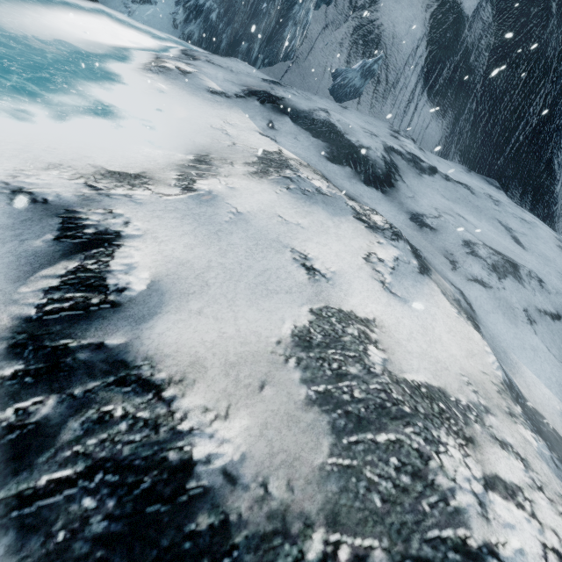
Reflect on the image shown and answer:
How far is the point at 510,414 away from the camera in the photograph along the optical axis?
223 centimetres

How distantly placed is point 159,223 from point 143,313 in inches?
42.4

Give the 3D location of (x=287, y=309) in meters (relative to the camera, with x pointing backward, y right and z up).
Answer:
(-2.44, 0.06, -0.25)

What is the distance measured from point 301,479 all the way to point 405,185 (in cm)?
761

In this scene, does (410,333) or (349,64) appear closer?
(410,333)

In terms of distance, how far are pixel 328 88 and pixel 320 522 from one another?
47.3 ft

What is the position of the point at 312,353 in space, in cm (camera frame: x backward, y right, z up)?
(-211, 23, -54)

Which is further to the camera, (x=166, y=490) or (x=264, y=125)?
(x=264, y=125)

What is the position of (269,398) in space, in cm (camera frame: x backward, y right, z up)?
(-179, -8, -75)

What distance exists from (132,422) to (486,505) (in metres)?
1.95

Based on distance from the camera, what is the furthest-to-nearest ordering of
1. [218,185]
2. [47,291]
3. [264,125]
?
[264,125]
[218,185]
[47,291]

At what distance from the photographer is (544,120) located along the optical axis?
45.2 feet

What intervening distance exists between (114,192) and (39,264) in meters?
1.09

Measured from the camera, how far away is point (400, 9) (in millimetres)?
13141

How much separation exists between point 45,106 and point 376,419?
5.77 metres

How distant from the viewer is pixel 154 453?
1454 millimetres

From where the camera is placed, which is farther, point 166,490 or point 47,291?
point 47,291

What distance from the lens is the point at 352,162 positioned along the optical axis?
6.75 meters

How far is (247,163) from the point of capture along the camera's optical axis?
4.51 metres

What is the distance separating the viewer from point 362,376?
1994mm

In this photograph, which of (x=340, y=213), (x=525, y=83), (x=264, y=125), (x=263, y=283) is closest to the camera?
(x=263, y=283)

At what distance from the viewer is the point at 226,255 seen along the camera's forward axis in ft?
8.95

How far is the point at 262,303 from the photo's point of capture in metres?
2.42
